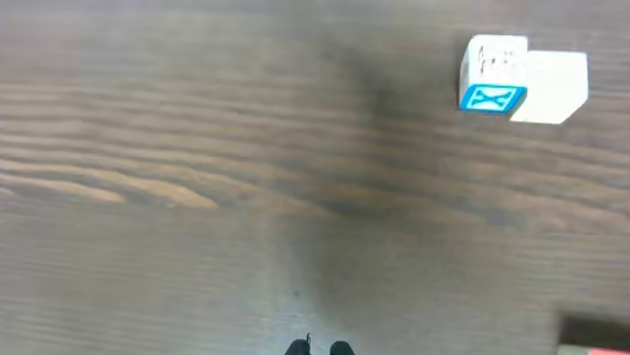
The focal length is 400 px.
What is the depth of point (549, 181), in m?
0.233
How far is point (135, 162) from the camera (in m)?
0.258
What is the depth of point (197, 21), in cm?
27.9
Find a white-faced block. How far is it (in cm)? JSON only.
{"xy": [492, 91], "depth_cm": 22.3}
